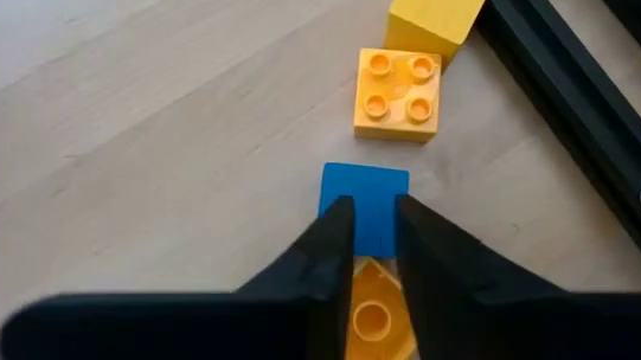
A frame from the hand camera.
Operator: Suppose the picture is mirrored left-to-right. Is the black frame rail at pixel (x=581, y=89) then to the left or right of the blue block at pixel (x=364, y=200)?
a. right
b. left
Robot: b
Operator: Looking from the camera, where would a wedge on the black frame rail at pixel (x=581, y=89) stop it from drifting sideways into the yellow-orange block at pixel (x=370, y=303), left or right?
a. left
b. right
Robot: a
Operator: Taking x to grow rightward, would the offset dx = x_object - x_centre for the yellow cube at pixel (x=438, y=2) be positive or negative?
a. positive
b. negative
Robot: a
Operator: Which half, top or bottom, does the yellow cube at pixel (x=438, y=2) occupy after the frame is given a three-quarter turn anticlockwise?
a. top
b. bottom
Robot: b
